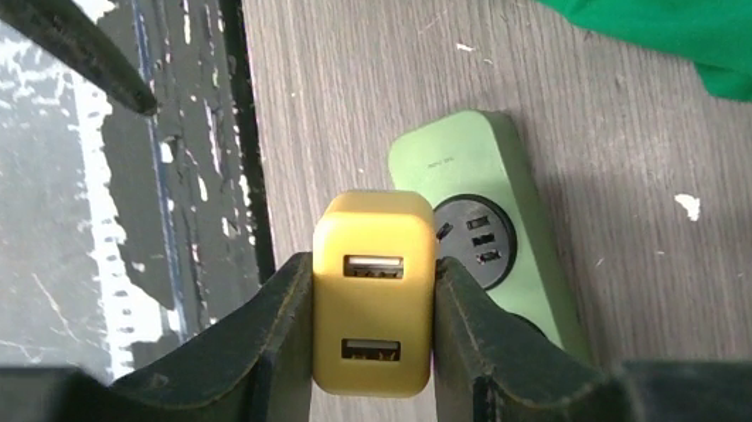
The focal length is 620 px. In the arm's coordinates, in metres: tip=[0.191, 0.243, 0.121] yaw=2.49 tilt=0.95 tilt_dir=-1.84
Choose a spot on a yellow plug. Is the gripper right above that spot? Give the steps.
Yellow plug: at (373, 235)
Spot straight below the gripper: (478, 240)
Gap right in the picture ≈ 0.011 m (as if seen from straight overhead; perspective puts the point's pixel left of the landing spot)
Gap up in the picture ≈ 0.010 m
Picture right, in the arm's axes = (cos(yaw), sin(yaw)) = (cos(2.49), sin(2.49)) = (-0.795, 0.606)
Picture up, in the arm's axes = (-sin(yaw), cos(yaw)) = (-0.606, -0.795)
Move = gap right × picture right + gap up × picture up = 0.011 × (-0.795, 0.606) + 0.010 × (-0.606, -0.795) = (-0.015, -0.001) m
Target = tip + move = (0.191, 0.243) + (-0.015, -0.001) = (0.176, 0.242) m
Distance to move = √((-0.015)² + (-0.001)²) = 0.015 m
Lined up (within 0.02 m)? 0.015 < 0.02, so yes
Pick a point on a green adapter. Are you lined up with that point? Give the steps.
Green adapter: at (456, 159)
Spot straight below the gripper: (478, 240)
Gap right in the picture ≈ -0.010 m
Gap up in the picture ≈ 0.029 m
Picture right, in the arm's axes = (cos(yaw), sin(yaw)) = (cos(2.49), sin(2.49)) = (-0.795, 0.606)
Picture up, in the arm's axes = (-sin(yaw), cos(yaw)) = (-0.606, -0.795)
Move = gap right × picture right + gap up × picture up = -0.010 × (-0.795, 0.606) + 0.029 × (-0.606, -0.795) = (-0.010, -0.029) m
Target = tip + move = (0.191, 0.243) + (-0.010, -0.029) = (0.181, 0.214) m
Distance to move = √((-0.010)² + (-0.029)²) = 0.031 m
Lined up (within 0.02 m)? 0.031 ≥ 0.02, so no
